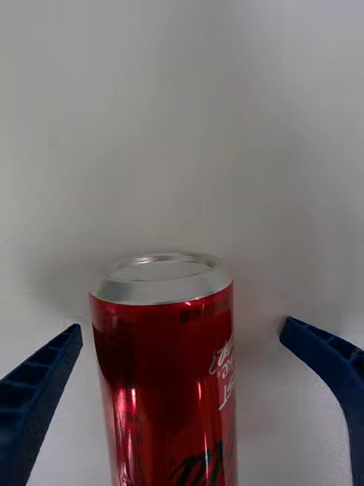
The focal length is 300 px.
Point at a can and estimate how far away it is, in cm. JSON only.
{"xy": [164, 345], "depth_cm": 8.8}
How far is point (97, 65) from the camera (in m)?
0.125
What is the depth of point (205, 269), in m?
0.127
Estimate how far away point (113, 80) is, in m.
0.125
